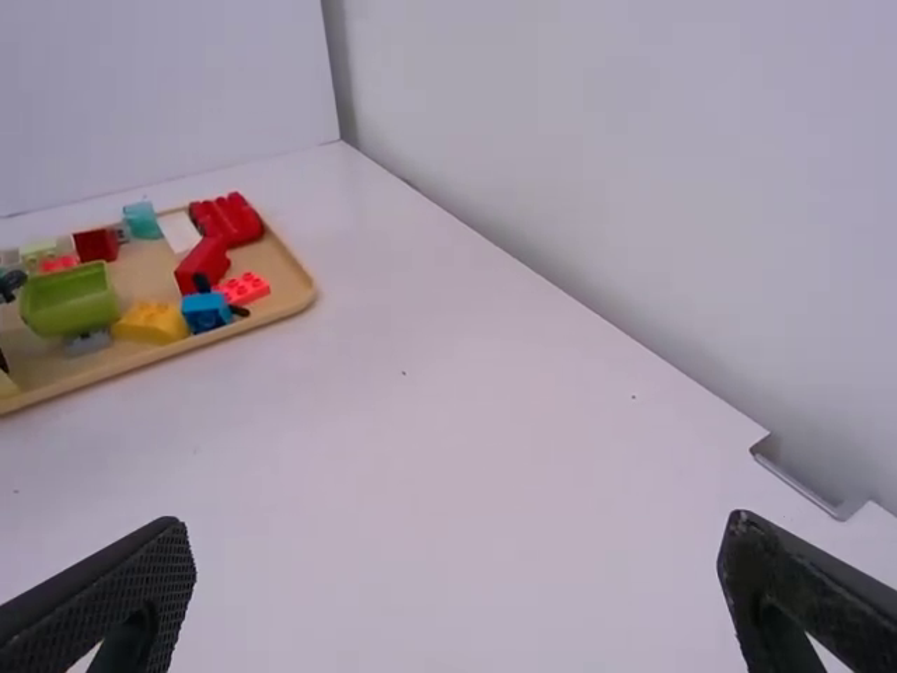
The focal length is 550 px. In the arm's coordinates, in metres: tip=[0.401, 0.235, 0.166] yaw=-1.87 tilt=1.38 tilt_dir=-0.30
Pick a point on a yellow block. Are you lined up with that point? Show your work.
Yellow block: at (150, 321)
Where the gripper would land if lowered straight down: below the image
Gap right in the image ≈ -0.253 m
Gap up in the image ≈ 0.315 m
Image right, in the arm's axes = (cos(yaw), sin(yaw)) = (cos(-1.87), sin(-1.87)) = (-0.295, -0.956)
Image up, in the arm's axes = (-sin(yaw), cos(yaw)) = (0.956, -0.295)
Move = gap right × image right + gap up × image up = -0.253 × (-0.295, -0.956) + 0.315 × (0.956, -0.295) = (0.376, 0.149) m
Goal = tip + move = (0.401, 0.235) + (0.376, 0.149) = (0.777, 0.384) m
Distance to move = √(0.376² + 0.149²) = 0.404 m
Lined up (within 0.02 m)? 0.404 ≥ 0.02, so no
